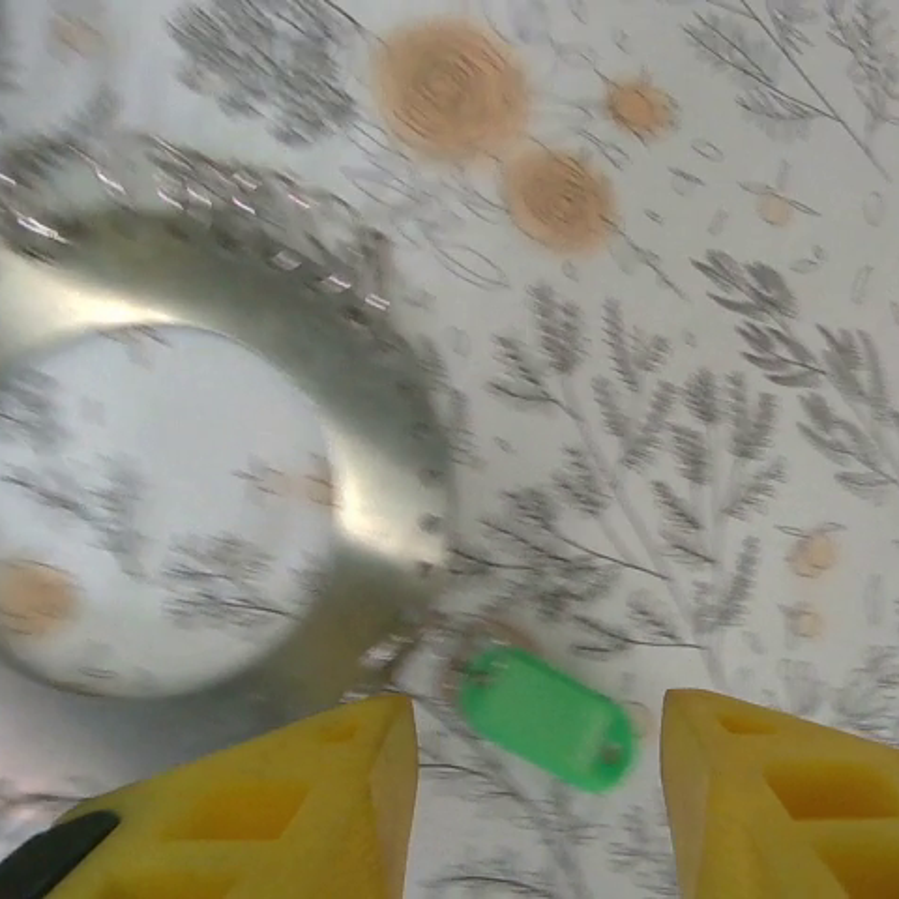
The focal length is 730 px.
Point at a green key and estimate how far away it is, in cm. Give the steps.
Pixel: (549, 720)
Opposite edges: (465, 672), (629, 764)
Size in the image = √((629 - 465)² + (764 - 672)²) = 188 px
True size ≈ 4.6 cm
Distance = focal length · true size / size in the image = 730 · 4.6 / 188 = 17.9 cm
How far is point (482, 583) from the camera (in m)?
0.183
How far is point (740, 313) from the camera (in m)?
0.206
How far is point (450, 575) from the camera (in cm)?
18.2
